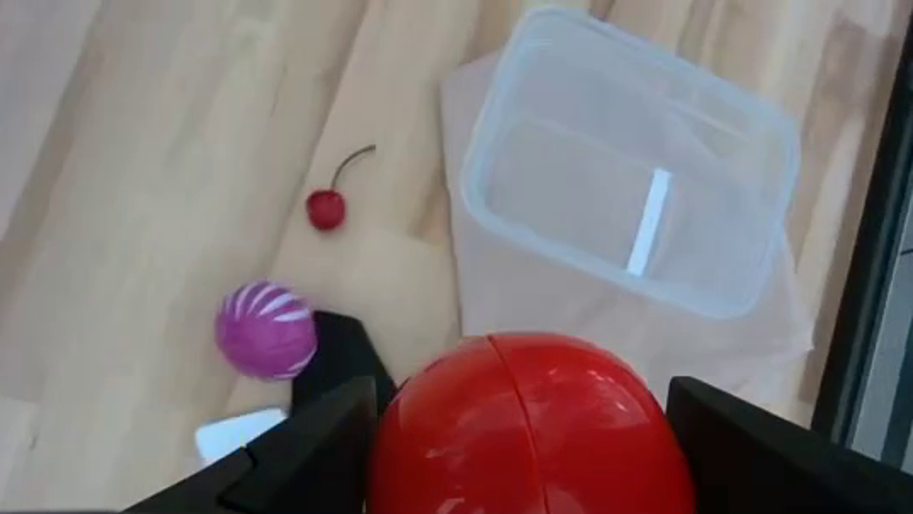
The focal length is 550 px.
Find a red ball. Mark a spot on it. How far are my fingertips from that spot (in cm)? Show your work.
Where the fingertips would meet: pixel (534, 401), depth: about 10.9 cm
Red ball: pixel (527, 460), depth: about 8.2 cm
Forward = object depth - fingertip depth = 8.2 - 10.9 = -2.7 cm
Right of the fingertips: about -0.4 cm
Down from the fingertips: about 0.4 cm
Total distance = sqrt(forward^2 + right^2 + down^2) = sqrt((-2.7)^2 + (-0.4)^2 + 0.4^2) = 2.8 cm
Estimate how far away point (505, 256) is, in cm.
35.5
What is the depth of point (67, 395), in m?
0.305
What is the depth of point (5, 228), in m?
0.303
